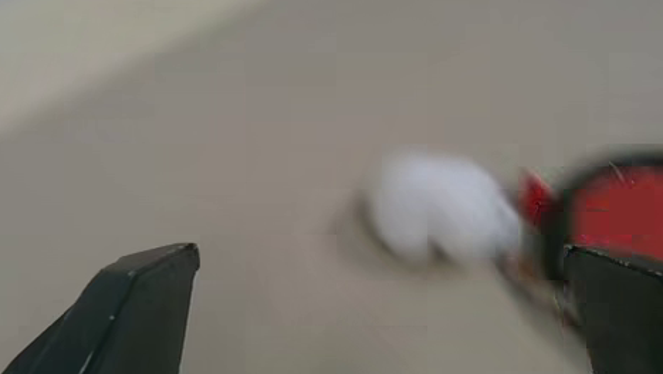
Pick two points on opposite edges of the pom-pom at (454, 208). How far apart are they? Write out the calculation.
True size ≈ 8.0 cm
Endpoints: (365, 208), (514, 208)
Size in the image = 514 - 365 = 149 px
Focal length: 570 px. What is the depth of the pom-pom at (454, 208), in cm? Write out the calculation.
Distance from the camera = focal length × true size / size in the image = 570 × 8.0 / 149 = 30.6 cm
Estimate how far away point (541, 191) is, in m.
0.30
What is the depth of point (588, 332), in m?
0.09
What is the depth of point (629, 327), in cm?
8.1
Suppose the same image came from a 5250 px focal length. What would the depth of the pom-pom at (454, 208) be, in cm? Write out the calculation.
Distance from the camera = focal length × true size / size in the image = 5250 × 8.0 / 149 = 281.9 cm
